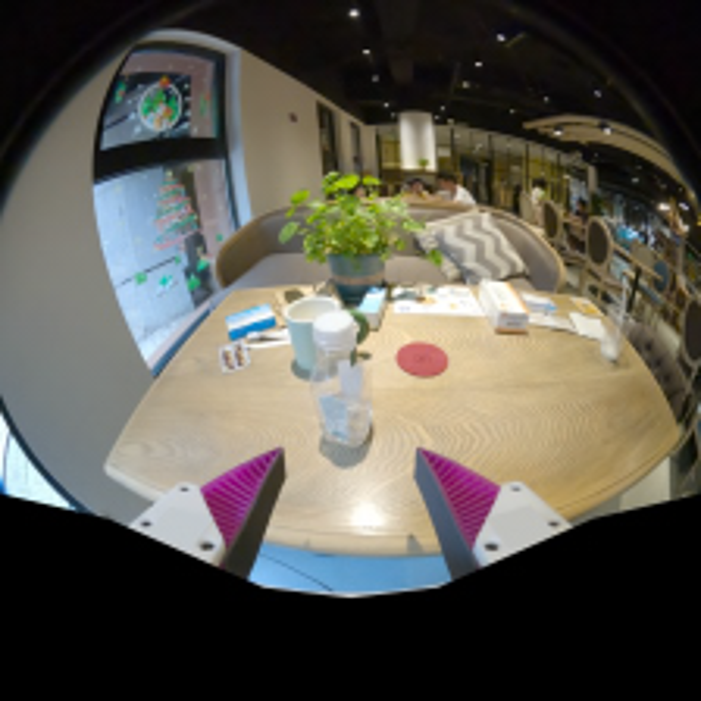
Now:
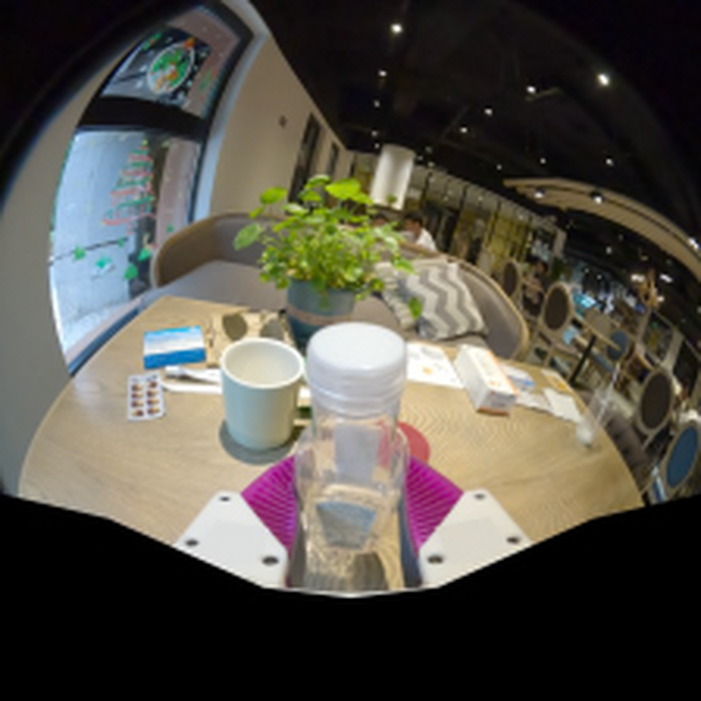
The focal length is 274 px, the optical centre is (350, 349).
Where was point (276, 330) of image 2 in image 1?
[325, 293]
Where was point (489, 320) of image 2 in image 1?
[529, 261]
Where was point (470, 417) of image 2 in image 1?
[489, 337]
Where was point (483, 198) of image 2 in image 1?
[510, 144]
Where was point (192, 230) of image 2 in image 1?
[240, 234]
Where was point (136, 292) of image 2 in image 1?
[199, 300]
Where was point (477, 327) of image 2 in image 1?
[518, 269]
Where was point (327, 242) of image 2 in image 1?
[349, 222]
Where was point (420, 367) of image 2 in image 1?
[447, 304]
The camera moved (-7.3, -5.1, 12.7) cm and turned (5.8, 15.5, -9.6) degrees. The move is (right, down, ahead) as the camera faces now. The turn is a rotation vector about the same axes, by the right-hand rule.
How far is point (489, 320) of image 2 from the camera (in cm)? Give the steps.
In image 1: (529, 261)
Lens distortion: too large to triangulate
Depth ≈ 131.9 cm
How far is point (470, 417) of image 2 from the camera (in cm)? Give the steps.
In image 1: (489, 337)
Lens distortion: too large to triangulate
Depth ≈ 41.4 cm
